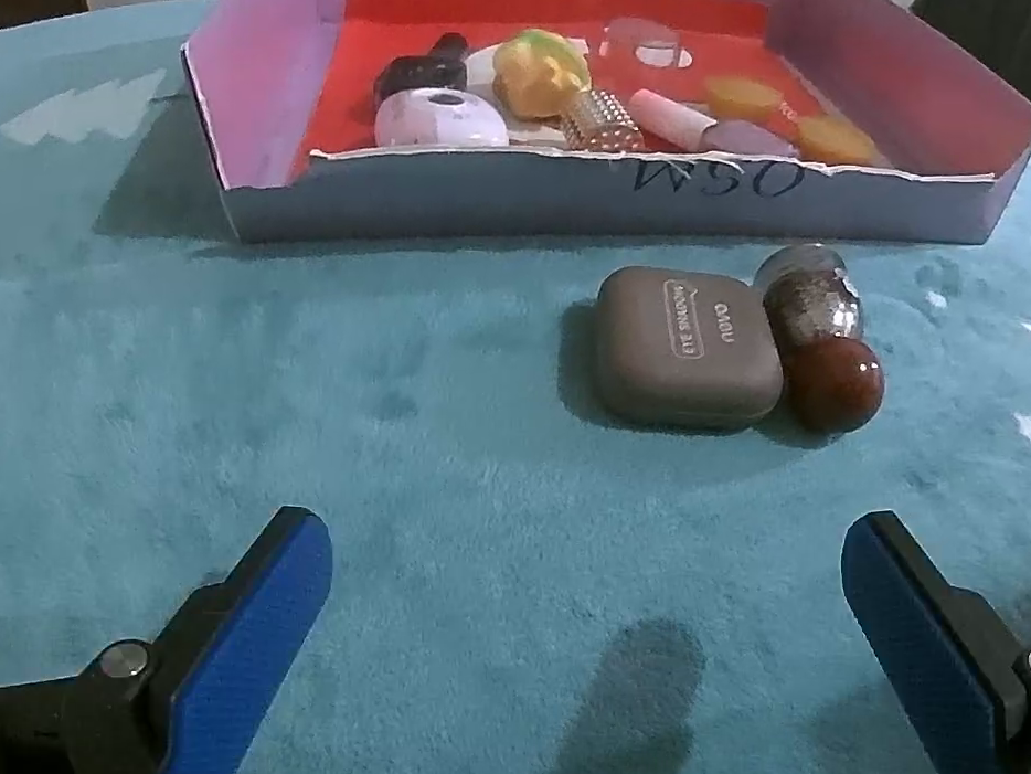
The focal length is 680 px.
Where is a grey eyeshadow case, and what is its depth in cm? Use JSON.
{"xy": [683, 345], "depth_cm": 17.2}
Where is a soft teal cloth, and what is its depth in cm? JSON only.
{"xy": [585, 773], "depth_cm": 11.0}
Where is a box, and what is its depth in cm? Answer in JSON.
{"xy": [959, 135], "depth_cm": 28.3}
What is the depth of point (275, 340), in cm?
17.7
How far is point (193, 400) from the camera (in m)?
0.157
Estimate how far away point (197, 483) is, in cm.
14.1
